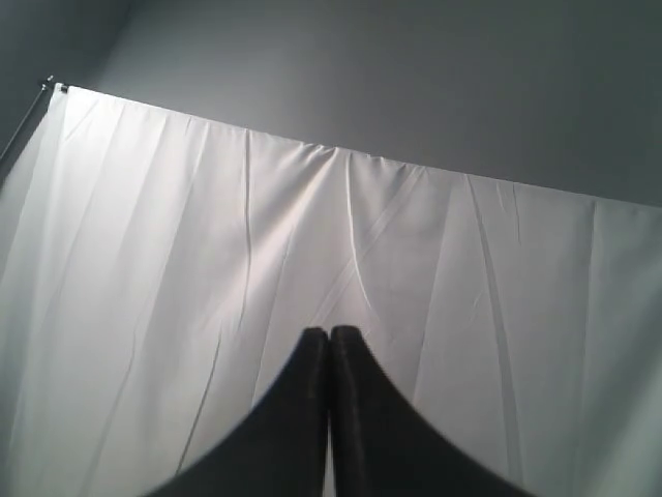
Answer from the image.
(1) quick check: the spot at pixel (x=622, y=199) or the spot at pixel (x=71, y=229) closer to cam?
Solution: the spot at pixel (x=622, y=199)
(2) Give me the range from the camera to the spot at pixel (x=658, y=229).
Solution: 898mm
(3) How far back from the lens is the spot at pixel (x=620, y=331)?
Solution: 863mm
